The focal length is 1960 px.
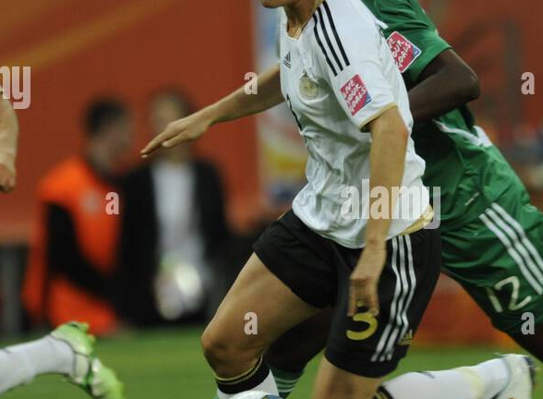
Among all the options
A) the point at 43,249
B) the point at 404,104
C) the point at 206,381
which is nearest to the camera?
the point at 404,104

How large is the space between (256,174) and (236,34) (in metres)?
1.20

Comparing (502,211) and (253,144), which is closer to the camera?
(502,211)

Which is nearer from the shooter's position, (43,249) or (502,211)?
(502,211)

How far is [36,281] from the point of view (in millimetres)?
14788

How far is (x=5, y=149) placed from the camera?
7.31 meters

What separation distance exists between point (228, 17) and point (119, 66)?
102 centimetres

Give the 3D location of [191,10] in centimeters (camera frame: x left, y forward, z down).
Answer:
(68, 1682, -161)

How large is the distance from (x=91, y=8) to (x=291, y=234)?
10.6 m

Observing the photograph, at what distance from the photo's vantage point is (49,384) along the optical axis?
13.0m

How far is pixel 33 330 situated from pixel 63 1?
9.64 feet

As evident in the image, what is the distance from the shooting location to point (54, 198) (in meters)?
14.6

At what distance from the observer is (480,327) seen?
42.7ft

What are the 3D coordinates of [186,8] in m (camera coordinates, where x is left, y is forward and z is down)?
(0.73, 16.84, -1.63)

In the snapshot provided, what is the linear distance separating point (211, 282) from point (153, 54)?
7.73 feet

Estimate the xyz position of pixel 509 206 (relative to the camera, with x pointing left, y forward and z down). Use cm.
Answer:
(-83, 683, 2)

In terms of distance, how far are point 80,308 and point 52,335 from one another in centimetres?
642

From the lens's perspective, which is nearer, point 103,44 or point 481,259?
point 481,259

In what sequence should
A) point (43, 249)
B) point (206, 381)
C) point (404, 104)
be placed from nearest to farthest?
1. point (404, 104)
2. point (206, 381)
3. point (43, 249)

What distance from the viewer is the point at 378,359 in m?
6.29

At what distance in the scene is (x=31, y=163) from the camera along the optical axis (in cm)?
1654

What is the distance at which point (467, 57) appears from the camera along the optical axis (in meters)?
15.1

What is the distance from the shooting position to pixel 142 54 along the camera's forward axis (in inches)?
657
